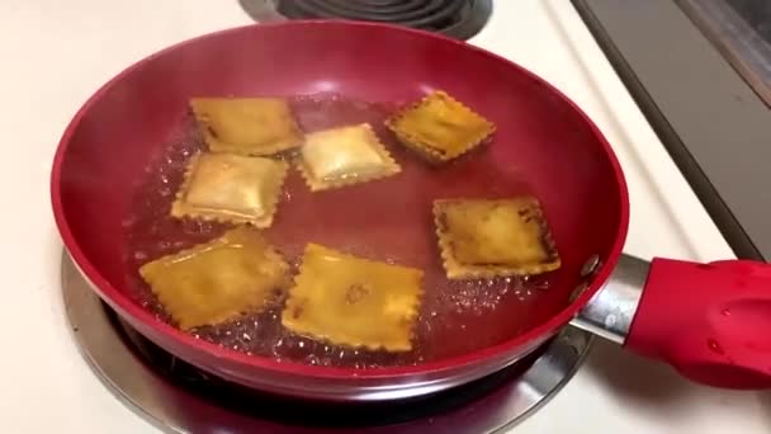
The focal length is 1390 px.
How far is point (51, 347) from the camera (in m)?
0.626
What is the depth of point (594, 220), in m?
0.695
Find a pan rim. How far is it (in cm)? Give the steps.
Location: (293, 366)
Edge pixels: (55, 218), (623, 244)
Size in pixels = sqrt((623 - 55)^2 + (244 - 218)^2) = 569 px
Actual size: about 23.4 cm
Depth = focal length * actual size / size in pixels = 1390 * 23.4 / 569 = 57.2 cm
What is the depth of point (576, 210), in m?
0.718
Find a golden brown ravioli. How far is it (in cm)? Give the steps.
Location: (217, 278)
Edge pixels: (154, 292), (287, 264)
Size in pixels = sqrt((287 - 154)^2 + (292 - 264)^2) = 136 px
Actual size: about 6.3 cm
Depth = focal length * actual size / size in pixels = 1390 * 6.3 / 136 = 64.4 cm
